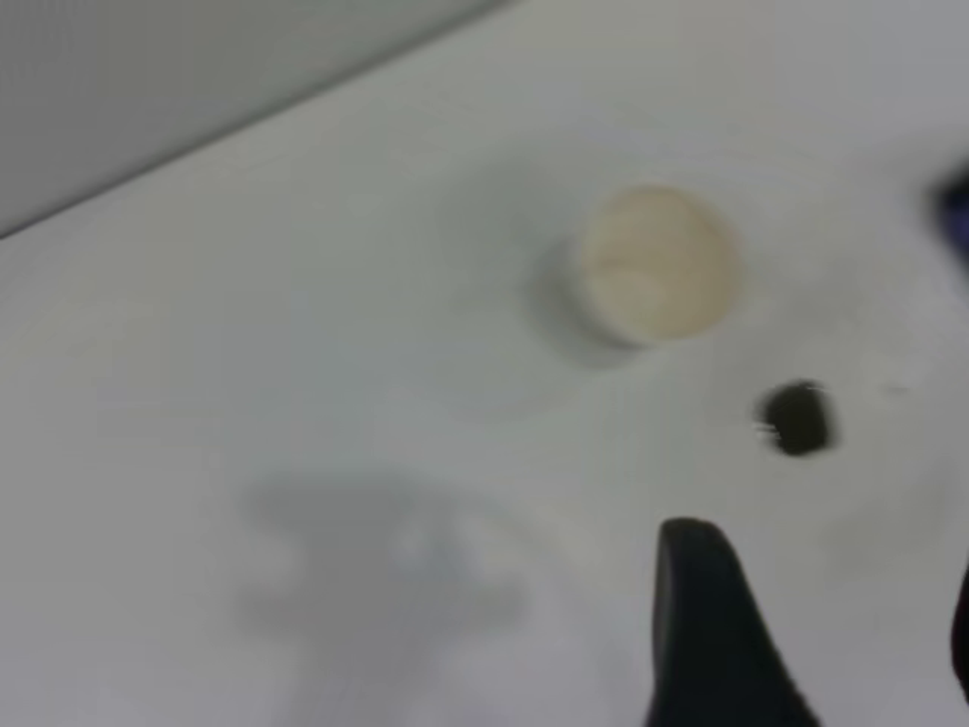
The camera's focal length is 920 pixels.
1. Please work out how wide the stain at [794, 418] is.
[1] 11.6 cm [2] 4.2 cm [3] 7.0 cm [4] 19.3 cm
2
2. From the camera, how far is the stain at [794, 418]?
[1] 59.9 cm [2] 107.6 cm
1
